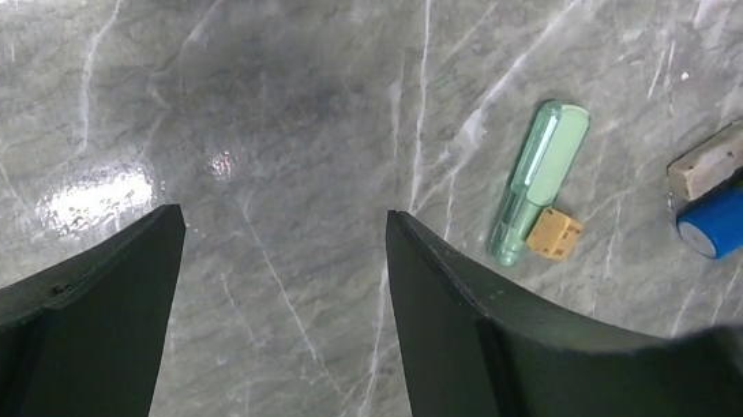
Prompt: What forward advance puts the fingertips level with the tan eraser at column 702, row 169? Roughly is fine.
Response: 4 inches

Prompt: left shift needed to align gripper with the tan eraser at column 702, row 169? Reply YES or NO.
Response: NO

